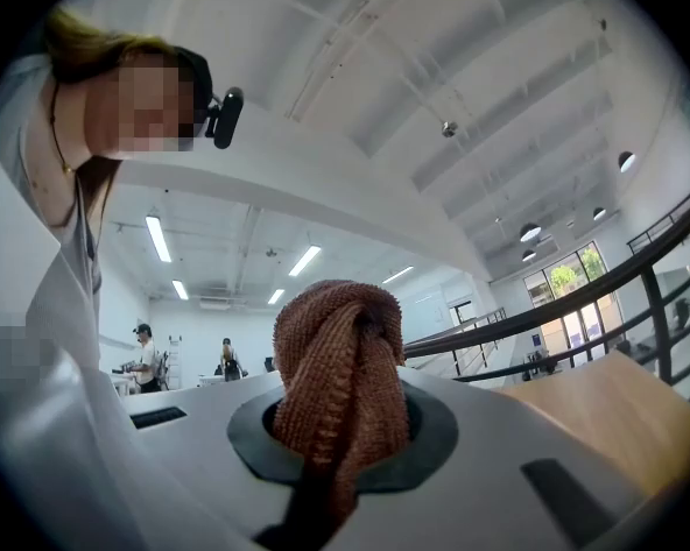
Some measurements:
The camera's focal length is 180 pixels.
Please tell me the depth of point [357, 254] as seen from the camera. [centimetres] 520.9 cm
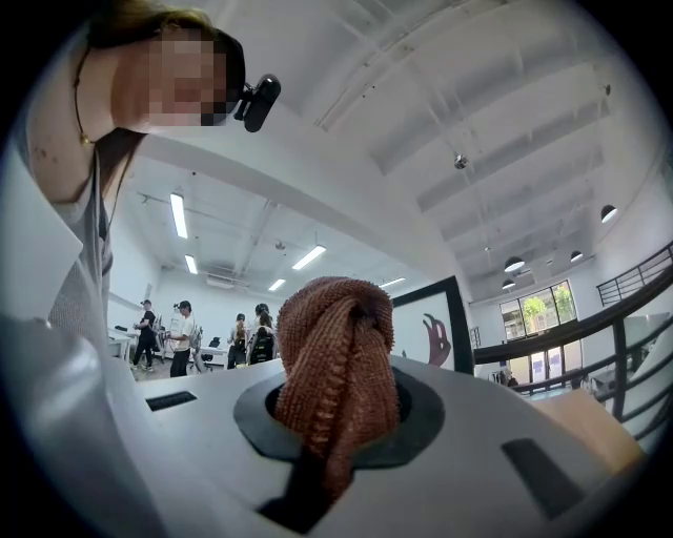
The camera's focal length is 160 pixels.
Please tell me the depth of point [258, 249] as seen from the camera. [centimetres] 437.7 cm
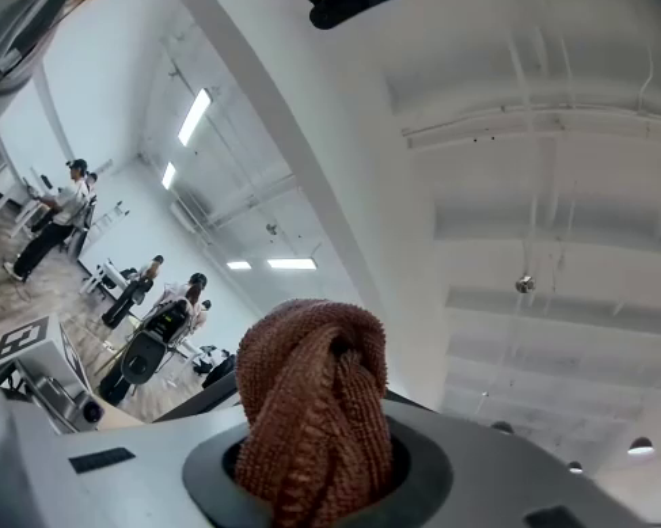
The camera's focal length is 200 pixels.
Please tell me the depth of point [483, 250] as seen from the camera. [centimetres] 237.5 cm
